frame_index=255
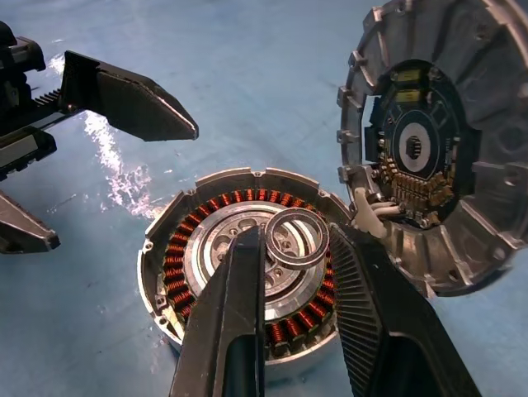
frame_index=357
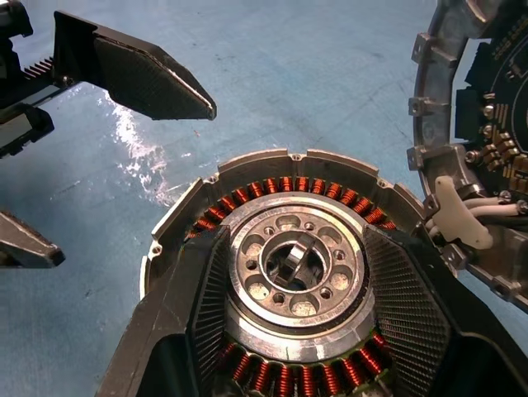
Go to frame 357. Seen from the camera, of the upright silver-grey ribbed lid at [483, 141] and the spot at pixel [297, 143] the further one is the spot at pixel [297, 143].
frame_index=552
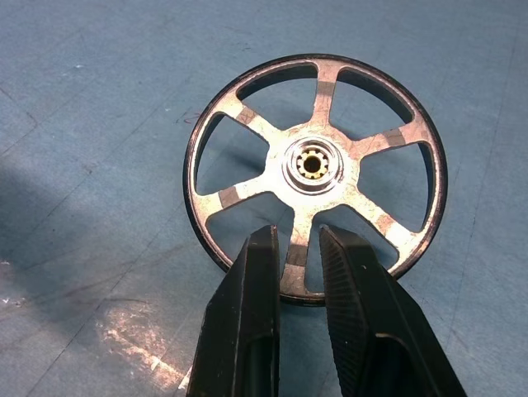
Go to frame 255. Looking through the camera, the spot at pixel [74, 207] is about 20.0 centimeters away.
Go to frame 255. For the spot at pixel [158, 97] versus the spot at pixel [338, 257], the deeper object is the spot at pixel [158, 97].
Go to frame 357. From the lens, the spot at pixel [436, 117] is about 10.0 centimeters away.
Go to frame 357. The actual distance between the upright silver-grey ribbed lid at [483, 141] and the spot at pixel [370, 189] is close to 4.0 centimeters.
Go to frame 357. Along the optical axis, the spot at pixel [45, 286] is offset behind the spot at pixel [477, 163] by 4.7 centimeters.
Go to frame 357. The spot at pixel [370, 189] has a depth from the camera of 12.1 centimeters.
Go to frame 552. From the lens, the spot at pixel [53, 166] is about 14.0 centimeters away.
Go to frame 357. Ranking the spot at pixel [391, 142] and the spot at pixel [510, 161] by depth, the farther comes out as the spot at pixel [391, 142].
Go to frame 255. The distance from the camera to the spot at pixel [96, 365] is 14.0 centimeters.
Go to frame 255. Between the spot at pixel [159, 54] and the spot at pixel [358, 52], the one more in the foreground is the spot at pixel [358, 52].
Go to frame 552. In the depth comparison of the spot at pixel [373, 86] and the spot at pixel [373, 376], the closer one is the spot at pixel [373, 376].
